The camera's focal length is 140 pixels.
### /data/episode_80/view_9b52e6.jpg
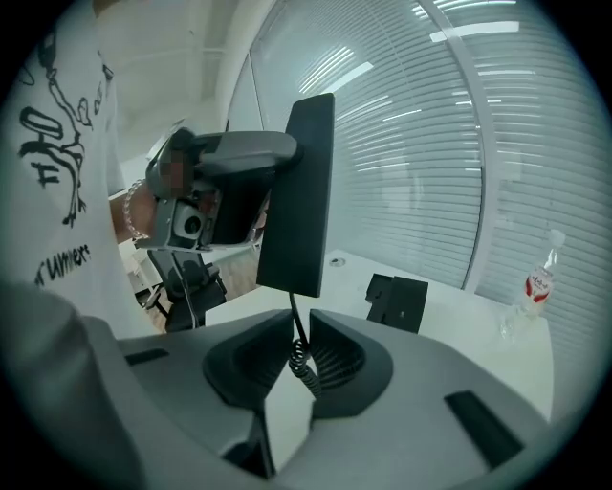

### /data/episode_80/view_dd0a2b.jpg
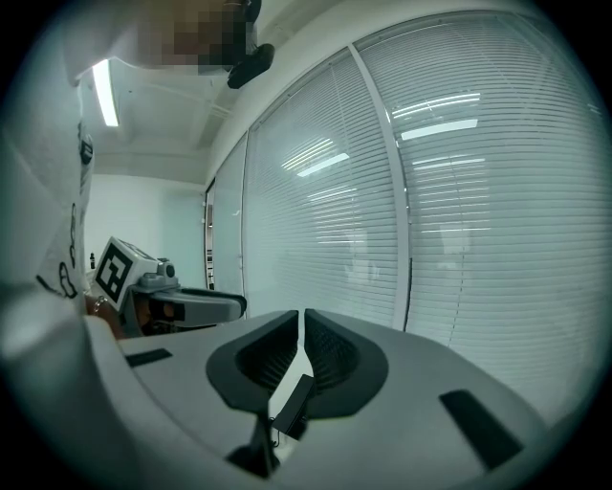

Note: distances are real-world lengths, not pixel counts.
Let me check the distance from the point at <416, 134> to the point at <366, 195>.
10.7 inches

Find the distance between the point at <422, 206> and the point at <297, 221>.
20.5 inches

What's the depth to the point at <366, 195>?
18.6 inches

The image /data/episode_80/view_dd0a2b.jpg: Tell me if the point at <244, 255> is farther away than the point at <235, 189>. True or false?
false

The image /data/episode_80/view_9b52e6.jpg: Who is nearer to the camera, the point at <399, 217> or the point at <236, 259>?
the point at <399, 217>

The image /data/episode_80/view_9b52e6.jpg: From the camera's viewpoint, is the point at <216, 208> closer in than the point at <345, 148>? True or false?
true

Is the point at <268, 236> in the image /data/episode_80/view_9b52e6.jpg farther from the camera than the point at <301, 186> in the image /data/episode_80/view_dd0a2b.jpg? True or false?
false

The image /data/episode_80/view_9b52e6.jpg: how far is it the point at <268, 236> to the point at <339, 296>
14.0 inches

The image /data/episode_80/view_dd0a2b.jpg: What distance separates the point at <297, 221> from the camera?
27.6 inches

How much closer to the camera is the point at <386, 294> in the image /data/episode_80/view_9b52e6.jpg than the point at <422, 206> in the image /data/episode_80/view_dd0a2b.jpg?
3.2 inches

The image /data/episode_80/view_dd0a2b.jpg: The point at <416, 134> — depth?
13.0 inches

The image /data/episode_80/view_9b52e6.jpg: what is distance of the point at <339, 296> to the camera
15.7 inches

